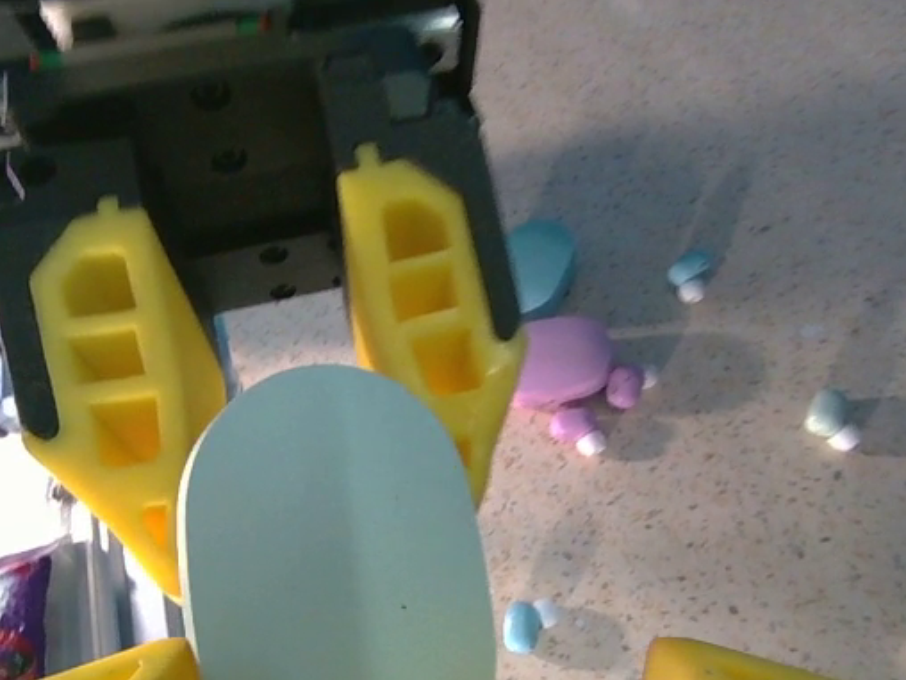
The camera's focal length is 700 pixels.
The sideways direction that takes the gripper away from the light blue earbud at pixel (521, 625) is left.
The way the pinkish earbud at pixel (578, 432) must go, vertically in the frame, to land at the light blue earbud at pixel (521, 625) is down.
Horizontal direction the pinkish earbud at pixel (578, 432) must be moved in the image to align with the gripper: left.
